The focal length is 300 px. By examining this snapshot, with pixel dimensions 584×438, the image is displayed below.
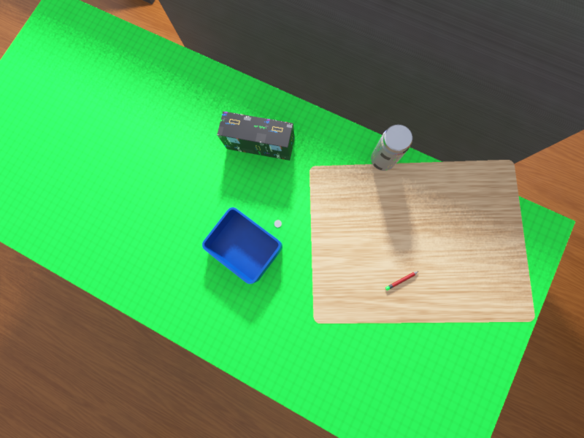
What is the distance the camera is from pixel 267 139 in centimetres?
69.7

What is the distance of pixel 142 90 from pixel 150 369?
1317mm

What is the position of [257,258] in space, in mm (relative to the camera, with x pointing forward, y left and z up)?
(741, 85, -96)

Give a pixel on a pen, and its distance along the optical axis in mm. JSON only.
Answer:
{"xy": [401, 280], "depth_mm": 710}

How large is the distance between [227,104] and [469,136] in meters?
0.901

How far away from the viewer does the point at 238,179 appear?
0.777m

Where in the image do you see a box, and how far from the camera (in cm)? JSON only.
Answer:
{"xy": [256, 135], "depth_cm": 70.0}

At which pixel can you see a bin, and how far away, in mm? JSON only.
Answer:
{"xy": [241, 245], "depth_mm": 748}

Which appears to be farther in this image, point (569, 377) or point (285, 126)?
point (569, 377)

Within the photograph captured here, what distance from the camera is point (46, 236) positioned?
78.0 cm

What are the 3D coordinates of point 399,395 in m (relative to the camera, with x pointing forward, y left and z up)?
(0.681, -0.242, -0.396)

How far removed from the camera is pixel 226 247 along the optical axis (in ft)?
2.458

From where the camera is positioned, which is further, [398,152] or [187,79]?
[187,79]

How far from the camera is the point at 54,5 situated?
887 millimetres

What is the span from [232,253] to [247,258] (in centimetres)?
3.9

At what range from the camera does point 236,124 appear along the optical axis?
0.706 metres

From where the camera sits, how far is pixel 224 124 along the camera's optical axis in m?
0.708

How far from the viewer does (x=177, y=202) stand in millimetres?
776

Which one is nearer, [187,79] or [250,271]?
[250,271]

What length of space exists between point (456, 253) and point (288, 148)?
0.470 metres

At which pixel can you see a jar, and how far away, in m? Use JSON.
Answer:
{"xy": [391, 147], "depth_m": 0.631}
